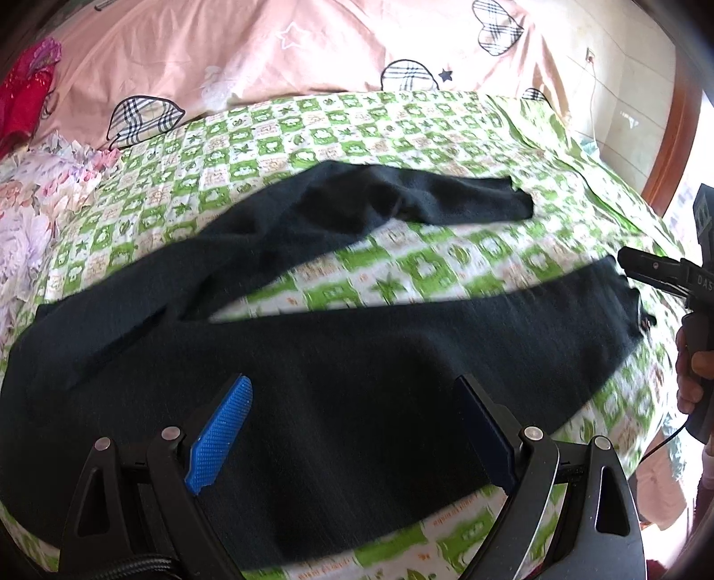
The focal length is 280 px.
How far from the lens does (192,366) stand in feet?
0.49

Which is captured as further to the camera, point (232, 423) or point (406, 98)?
point (406, 98)

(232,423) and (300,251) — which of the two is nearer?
(232,423)

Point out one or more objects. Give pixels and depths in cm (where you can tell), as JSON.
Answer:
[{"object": "green-and-white checked bed sheet", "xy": [402, 130], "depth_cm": 40.3}, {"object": "flowered cloth", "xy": [40, 210]}, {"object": "pink quilt", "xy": [268, 49]}]

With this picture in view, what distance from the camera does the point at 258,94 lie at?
366 mm

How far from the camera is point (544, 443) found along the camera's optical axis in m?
0.06

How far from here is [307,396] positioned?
14.6 cm

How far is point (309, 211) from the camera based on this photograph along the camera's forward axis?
25.7cm

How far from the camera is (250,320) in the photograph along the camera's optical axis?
0.17 m

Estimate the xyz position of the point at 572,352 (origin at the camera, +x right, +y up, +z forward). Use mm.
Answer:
(180, -42, 167)

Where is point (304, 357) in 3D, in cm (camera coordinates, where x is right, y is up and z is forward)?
(-2.8, -3.4, 15.9)

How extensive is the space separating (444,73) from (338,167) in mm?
476

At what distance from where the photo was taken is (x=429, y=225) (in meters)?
0.26

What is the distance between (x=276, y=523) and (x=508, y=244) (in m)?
0.30

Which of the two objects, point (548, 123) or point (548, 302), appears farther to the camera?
point (548, 123)

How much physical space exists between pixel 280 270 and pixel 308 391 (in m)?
0.11

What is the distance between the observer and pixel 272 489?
0.375 ft

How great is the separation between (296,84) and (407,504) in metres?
0.58
